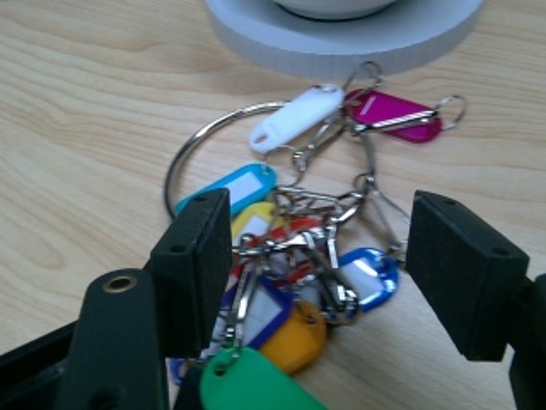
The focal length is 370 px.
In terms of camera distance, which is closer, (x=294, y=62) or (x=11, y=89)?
(x=294, y=62)

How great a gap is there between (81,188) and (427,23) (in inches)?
7.34

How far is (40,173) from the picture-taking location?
7.04 inches

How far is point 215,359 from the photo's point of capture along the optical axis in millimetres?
108

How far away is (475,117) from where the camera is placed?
16.8cm

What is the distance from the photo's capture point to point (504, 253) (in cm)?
6.9

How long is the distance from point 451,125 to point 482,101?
0.074ft

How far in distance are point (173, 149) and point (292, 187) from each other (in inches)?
2.43

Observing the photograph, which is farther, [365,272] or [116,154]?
[116,154]

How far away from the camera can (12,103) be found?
0.207m

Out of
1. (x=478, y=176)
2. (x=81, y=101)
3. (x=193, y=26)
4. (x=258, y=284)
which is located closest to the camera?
(x=258, y=284)

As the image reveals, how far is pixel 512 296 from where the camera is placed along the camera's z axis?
0.069 meters

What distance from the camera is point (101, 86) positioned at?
0.207 metres

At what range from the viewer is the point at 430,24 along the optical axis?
0.183 meters

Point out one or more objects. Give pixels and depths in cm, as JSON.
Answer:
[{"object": "tags", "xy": [299, 228], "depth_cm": 14.0}]

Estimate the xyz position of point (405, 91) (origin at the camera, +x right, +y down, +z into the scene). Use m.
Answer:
(0.066, -0.056, 0.181)

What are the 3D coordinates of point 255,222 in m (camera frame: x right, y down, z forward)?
(-0.007, 0.007, 0.143)

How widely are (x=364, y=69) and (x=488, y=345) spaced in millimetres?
146
